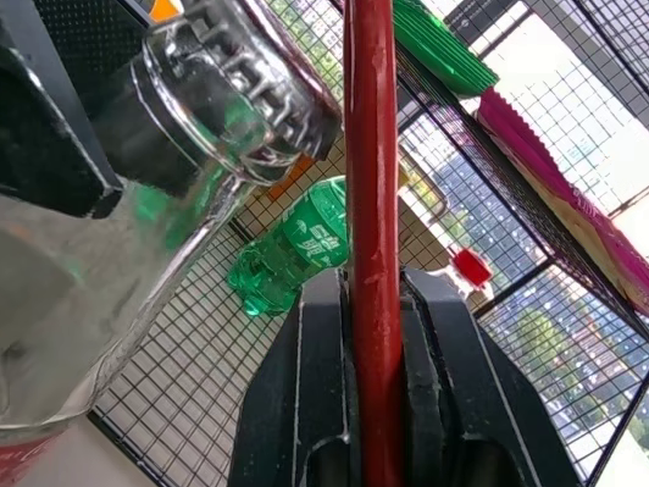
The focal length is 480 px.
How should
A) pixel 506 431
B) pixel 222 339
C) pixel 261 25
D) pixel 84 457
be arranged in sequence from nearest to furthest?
pixel 506 431 < pixel 261 25 < pixel 84 457 < pixel 222 339

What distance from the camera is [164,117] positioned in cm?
8.6

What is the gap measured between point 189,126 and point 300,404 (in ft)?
0.175

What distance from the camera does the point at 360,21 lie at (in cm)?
6.7

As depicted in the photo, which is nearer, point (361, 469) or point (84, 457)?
point (361, 469)

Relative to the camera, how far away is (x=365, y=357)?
0.212ft

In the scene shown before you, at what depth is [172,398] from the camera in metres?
0.247

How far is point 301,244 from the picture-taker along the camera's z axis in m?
0.339

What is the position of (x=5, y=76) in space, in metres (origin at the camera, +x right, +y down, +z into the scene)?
(-0.041, -0.021, 0.061)

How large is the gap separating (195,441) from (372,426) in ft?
0.675

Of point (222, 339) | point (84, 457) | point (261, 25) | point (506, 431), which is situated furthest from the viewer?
point (222, 339)

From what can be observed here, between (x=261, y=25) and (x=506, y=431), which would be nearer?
(x=506, y=431)

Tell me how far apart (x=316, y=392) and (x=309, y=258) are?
0.914 feet

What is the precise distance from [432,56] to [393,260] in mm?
181

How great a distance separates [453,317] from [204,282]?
0.968 feet

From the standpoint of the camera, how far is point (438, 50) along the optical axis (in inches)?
8.56

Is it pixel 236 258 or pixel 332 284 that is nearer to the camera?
pixel 332 284

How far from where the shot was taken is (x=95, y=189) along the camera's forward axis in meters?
0.066

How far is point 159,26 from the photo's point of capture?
87 mm

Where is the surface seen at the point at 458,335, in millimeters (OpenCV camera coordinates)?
(20, 13, 71)

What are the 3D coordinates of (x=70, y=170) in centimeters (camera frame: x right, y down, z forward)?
(-3.4, -1.0, 6.5)

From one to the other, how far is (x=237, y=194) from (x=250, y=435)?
0.171ft

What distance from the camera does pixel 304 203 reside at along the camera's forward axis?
1.124ft
